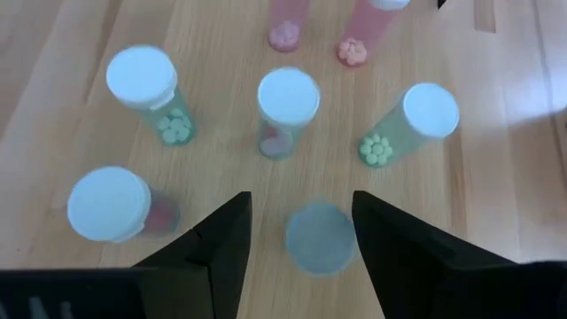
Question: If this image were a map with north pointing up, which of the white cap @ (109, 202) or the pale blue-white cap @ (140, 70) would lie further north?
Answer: The pale blue-white cap.

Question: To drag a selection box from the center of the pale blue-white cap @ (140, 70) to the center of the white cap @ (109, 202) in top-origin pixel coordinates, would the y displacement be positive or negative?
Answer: Positive.

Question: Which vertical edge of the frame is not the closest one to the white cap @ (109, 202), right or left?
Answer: Right.

